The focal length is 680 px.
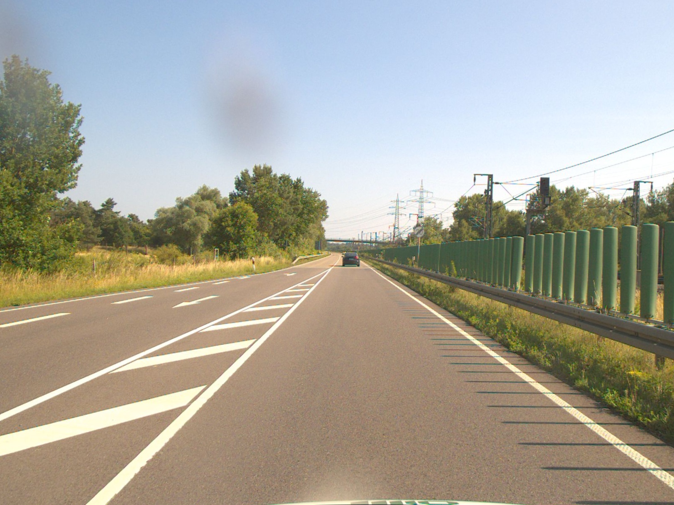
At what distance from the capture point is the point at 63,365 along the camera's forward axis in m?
9.05

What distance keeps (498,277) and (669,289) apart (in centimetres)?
962

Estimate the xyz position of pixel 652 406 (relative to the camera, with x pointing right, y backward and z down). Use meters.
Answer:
(2.99, -6.33, 1.39)

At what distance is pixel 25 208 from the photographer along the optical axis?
2641cm

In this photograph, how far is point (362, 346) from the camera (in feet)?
36.1

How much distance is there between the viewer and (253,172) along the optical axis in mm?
78450

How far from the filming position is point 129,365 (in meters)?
9.39

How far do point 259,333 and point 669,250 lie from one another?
23.7ft

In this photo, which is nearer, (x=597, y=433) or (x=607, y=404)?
(x=597, y=433)

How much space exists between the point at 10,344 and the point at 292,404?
6.52 metres

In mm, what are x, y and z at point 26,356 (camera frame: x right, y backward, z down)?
(-4428, -9931, 1410)

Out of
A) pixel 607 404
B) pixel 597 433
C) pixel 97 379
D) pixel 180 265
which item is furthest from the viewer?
pixel 180 265

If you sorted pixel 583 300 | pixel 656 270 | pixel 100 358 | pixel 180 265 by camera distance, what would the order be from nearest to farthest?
pixel 656 270 < pixel 100 358 < pixel 583 300 < pixel 180 265

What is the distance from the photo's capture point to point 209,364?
30.2 feet

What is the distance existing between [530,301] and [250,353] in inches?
247

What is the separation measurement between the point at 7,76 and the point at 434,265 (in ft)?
60.6

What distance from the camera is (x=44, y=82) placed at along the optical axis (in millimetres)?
24485

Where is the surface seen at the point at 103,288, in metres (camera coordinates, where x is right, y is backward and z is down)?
(-8.17, -24.23, 1.18)

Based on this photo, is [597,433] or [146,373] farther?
[146,373]

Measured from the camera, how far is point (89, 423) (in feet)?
20.0

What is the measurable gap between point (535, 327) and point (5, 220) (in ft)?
63.7

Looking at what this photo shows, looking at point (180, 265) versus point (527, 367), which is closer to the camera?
point (527, 367)

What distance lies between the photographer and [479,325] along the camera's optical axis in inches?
547
